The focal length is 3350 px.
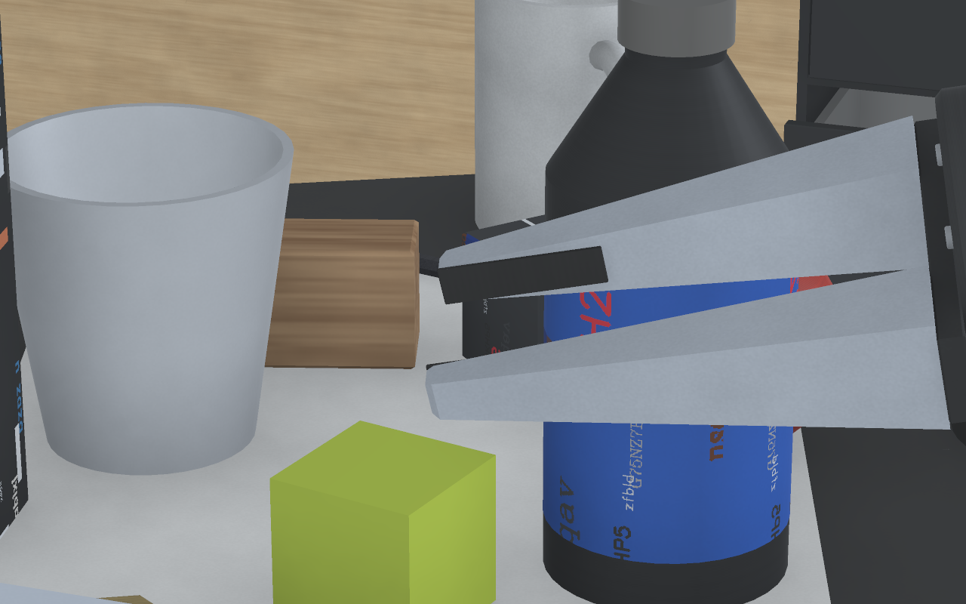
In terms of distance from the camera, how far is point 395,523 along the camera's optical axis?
84.0 cm

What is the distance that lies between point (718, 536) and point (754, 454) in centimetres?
2.4

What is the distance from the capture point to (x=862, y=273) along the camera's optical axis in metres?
1.056

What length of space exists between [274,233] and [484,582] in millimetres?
131

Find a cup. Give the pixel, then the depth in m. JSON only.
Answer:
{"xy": [148, 278], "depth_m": 0.925}

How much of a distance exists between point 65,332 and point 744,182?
248mm

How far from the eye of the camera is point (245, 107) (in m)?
3.599

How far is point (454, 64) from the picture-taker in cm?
350.1

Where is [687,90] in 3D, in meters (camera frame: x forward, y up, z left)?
(0.842, 0.053, -0.051)

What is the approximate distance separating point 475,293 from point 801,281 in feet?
0.620

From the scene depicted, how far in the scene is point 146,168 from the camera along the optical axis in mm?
996

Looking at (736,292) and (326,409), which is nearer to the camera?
(736,292)

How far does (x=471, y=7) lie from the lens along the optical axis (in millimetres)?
3472

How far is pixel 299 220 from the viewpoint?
3.406ft

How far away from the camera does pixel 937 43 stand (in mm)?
2622

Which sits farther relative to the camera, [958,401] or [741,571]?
[741,571]

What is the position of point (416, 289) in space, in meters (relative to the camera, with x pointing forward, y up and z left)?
(1.034, 0.004, 0.020)
